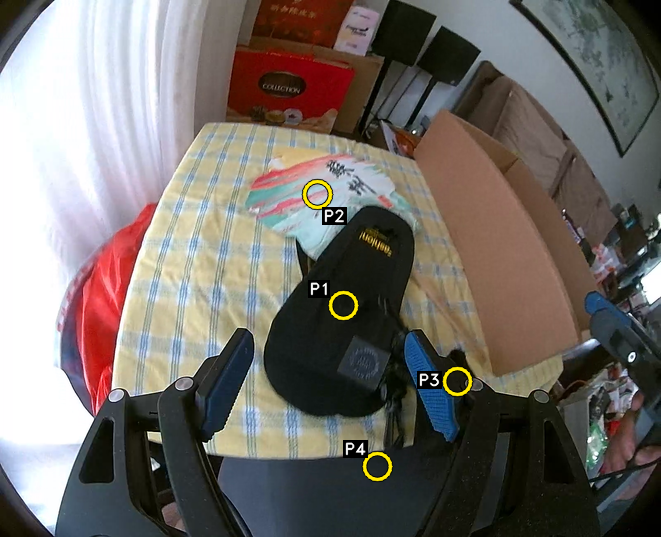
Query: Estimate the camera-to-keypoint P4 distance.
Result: 0.158 metres
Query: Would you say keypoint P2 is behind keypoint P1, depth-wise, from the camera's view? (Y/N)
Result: Y
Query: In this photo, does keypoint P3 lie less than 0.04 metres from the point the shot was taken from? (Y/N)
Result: N
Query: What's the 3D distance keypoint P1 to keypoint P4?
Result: 0.141 metres
